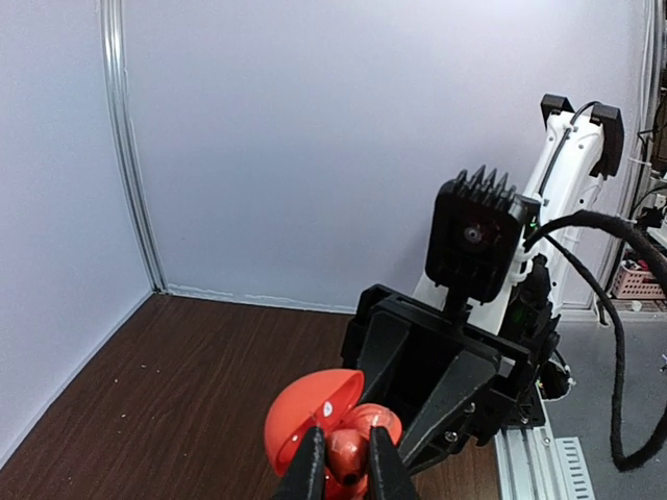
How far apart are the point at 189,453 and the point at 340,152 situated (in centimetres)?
52.8

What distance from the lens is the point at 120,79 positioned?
1.874ft

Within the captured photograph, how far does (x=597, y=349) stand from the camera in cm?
51.8

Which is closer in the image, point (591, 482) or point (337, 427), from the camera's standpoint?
point (337, 427)

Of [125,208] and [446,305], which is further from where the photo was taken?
[125,208]

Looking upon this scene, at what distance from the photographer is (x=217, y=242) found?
28.42 inches

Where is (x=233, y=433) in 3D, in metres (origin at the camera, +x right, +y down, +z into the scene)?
(-0.149, 0.238, 0.427)

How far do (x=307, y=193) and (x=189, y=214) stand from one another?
27.7cm

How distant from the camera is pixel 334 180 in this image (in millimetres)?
615

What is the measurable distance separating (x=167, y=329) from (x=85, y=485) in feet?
1.15

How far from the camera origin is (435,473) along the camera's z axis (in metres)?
0.37

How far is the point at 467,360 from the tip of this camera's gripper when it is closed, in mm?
73

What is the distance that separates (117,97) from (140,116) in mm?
70

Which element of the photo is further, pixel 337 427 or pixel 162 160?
pixel 162 160

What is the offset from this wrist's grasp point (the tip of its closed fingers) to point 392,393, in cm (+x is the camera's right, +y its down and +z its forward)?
(2.6, 2.0, 9.0)

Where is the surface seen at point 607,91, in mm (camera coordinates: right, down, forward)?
(458, -294, 439)

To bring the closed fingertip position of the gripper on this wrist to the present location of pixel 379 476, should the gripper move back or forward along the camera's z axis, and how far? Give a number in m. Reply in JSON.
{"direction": "back", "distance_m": 0.026}

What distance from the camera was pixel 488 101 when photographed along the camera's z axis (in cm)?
50.2

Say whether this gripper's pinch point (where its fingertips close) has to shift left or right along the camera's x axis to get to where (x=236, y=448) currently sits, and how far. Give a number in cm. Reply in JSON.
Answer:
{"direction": "left", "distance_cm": 14.3}

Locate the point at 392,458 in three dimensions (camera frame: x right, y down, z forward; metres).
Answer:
(0.012, 0.047, 0.074)

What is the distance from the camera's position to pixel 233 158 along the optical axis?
63.0 centimetres

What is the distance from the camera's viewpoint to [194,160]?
64.5 cm

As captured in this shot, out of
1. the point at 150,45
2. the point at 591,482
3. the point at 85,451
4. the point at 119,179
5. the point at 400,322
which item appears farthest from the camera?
the point at 119,179

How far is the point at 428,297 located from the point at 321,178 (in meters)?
0.47

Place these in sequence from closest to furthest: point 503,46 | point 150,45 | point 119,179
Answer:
point 503,46 → point 150,45 → point 119,179

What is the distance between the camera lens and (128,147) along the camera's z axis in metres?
0.64

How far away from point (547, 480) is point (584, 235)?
455mm
